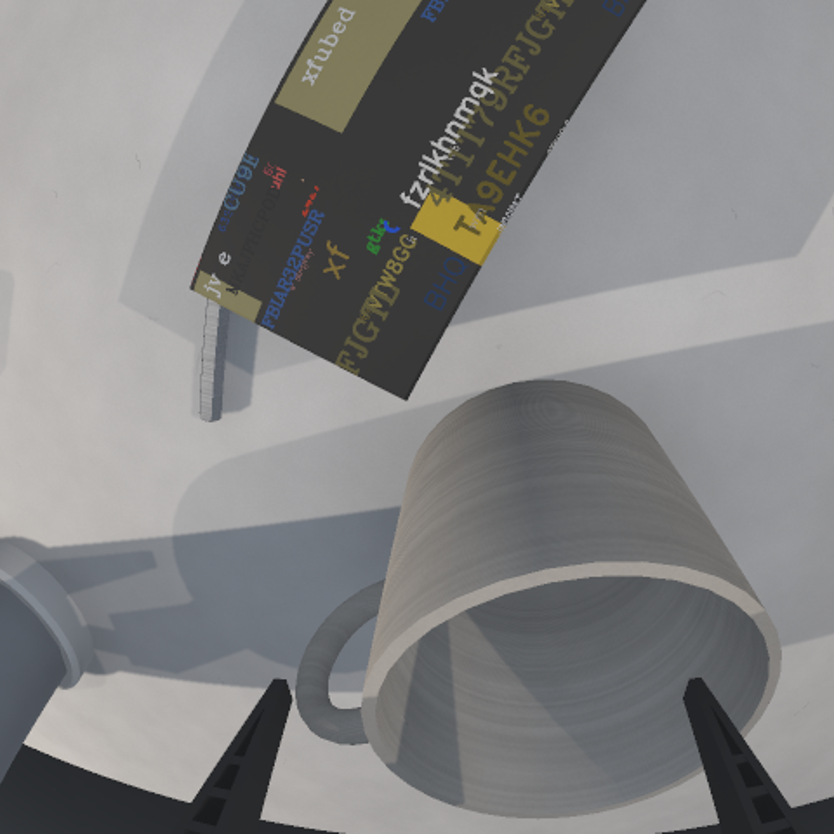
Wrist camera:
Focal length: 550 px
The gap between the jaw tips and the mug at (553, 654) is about 0.07m.
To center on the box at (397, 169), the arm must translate left.
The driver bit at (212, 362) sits 0.13m from the gripper's fingertips.
